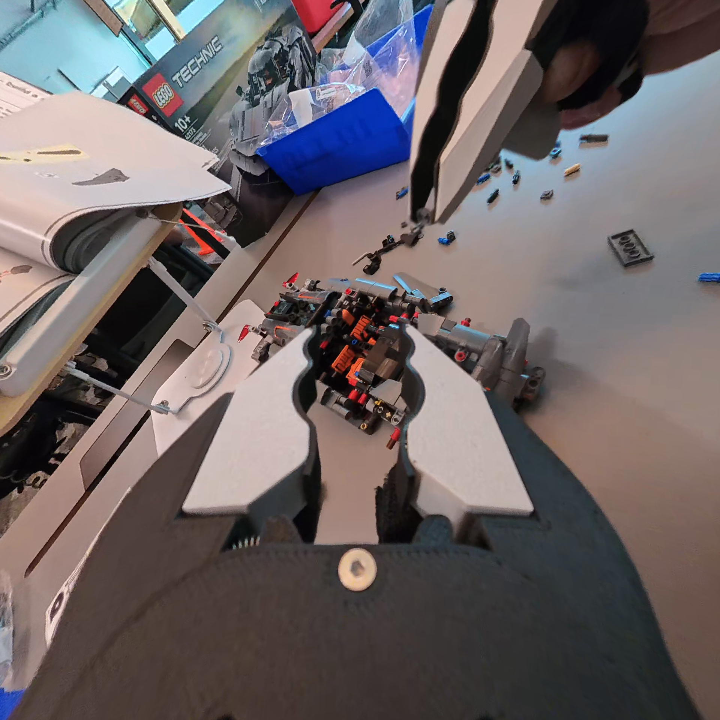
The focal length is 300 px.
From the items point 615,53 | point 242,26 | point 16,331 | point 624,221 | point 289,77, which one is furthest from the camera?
point 289,77

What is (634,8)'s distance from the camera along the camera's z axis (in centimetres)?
11.3

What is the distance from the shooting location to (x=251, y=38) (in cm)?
52.1

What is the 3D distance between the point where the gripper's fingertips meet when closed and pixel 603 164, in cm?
29.2

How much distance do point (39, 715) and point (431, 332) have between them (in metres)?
0.206

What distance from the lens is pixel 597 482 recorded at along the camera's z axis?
0.537 ft

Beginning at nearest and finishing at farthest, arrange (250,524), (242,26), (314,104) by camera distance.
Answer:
(250,524)
(314,104)
(242,26)

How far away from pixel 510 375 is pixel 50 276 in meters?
0.389

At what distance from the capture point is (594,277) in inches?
8.73

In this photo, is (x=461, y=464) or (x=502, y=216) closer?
(x=461, y=464)

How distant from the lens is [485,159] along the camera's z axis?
134 millimetres

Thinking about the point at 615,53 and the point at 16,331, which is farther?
the point at 16,331

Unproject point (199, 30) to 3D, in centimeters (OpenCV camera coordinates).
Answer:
(-24.6, -50.4, 46.3)

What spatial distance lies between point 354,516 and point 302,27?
0.861 metres

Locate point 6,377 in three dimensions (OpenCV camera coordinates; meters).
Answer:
(-0.283, 0.014, 0.242)

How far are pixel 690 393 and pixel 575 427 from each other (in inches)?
2.25

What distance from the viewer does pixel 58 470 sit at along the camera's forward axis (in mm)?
529

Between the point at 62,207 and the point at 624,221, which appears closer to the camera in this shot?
the point at 624,221

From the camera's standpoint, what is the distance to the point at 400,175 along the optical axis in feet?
1.465

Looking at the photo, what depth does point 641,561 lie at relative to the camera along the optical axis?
0.466ft

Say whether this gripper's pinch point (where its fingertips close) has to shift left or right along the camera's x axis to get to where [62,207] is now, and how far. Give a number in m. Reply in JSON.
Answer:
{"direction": "left", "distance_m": 0.252}

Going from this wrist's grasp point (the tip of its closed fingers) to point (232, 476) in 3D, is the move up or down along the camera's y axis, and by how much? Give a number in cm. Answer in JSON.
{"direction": "down", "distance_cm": 4.2}

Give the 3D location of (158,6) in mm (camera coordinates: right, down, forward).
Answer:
(-3029, -5302, 4532)

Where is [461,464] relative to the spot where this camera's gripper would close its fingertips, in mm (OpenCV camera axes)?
(24, 40, -81)

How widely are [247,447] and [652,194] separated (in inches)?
13.07

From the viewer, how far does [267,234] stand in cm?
60.0

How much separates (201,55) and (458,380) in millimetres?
668
